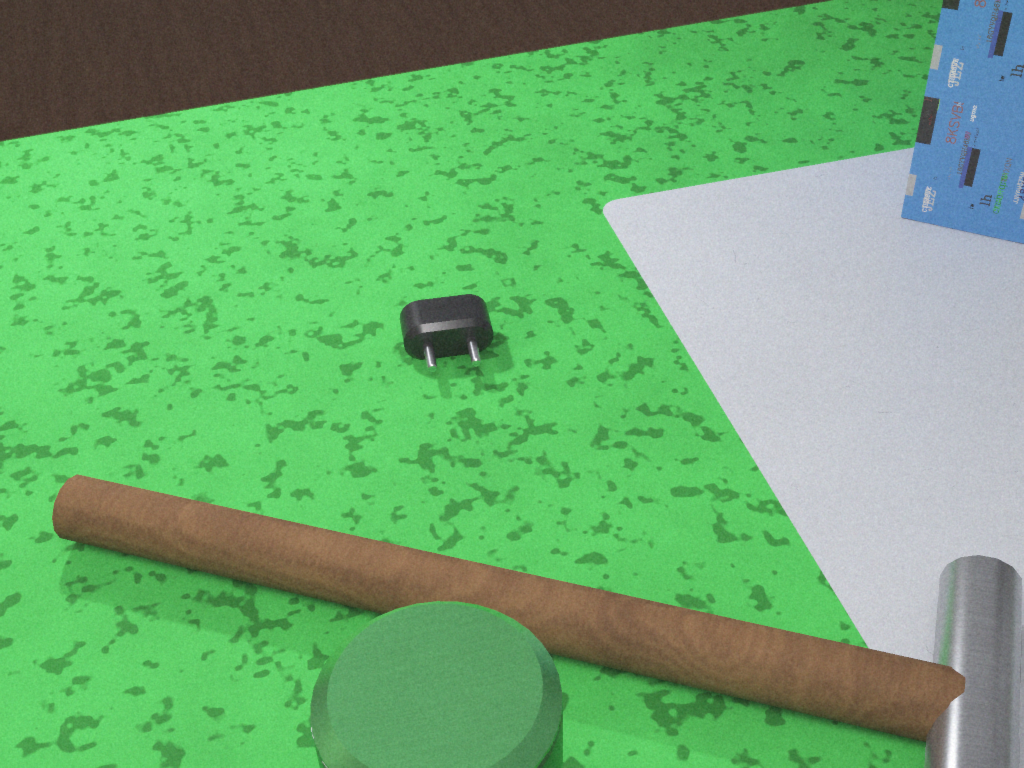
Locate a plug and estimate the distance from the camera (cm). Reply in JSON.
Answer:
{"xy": [446, 328], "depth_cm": 55.0}

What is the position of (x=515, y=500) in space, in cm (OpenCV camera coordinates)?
(0.1, 4.5, 49.4)

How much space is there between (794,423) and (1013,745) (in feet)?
0.568

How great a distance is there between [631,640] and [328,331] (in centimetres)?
23.3

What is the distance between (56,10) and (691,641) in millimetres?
2575

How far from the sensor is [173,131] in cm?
72.7

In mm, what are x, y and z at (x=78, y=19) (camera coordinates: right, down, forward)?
(-880, -740, 2589)

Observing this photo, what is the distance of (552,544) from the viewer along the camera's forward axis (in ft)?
1.561

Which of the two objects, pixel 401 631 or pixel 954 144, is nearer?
pixel 401 631

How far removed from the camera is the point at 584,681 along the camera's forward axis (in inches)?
16.85

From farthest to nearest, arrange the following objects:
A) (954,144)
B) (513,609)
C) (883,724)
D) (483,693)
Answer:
(954,144), (513,609), (883,724), (483,693)

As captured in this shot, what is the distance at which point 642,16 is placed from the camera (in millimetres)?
2518

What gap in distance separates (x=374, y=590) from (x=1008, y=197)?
1.196 feet

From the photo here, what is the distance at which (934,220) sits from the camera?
2.060 feet

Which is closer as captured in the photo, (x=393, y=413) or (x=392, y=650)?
(x=392, y=650)

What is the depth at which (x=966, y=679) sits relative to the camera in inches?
15.46

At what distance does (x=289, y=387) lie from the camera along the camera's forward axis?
1.806 feet

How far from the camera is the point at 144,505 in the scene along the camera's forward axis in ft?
1.515
